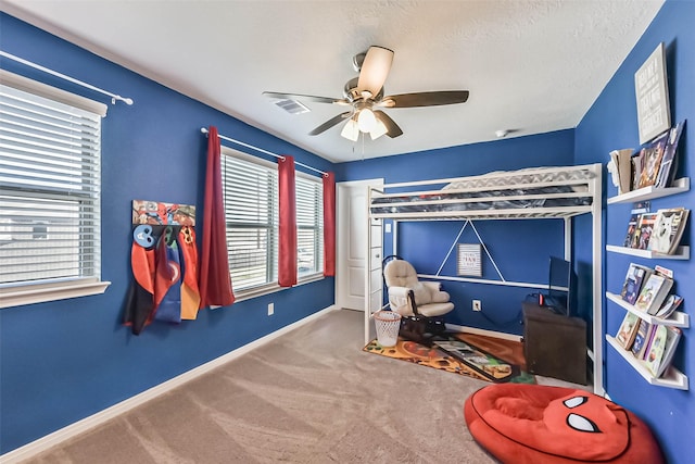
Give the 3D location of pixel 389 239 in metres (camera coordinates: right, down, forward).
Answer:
(0.63, 0.12, 4.12)

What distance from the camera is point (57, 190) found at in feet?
5.54

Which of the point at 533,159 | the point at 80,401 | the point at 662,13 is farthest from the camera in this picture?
the point at 533,159

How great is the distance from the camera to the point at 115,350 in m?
1.92

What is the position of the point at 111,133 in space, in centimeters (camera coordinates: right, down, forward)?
(-166, -69, 191)

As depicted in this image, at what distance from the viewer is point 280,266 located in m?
3.27

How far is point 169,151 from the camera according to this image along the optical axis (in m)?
2.26

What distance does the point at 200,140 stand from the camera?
250 centimetres

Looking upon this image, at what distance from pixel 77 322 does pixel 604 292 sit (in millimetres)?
3744

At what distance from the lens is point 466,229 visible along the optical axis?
3.59 metres

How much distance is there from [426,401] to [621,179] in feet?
6.36

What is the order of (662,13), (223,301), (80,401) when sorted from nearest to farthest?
(662,13), (80,401), (223,301)

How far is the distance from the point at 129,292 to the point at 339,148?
285cm

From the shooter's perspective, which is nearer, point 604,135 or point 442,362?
point 604,135

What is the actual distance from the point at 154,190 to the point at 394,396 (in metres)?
2.49

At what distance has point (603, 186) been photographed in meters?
2.14

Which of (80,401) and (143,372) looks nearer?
(80,401)

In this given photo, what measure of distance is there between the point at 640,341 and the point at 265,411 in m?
2.28

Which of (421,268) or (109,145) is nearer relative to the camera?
(109,145)

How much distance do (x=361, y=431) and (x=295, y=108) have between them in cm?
265

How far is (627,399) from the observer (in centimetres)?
172

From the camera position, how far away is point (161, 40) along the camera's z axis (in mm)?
1733

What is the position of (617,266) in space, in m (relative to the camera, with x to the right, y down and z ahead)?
(1.88, 0.24, 1.90)
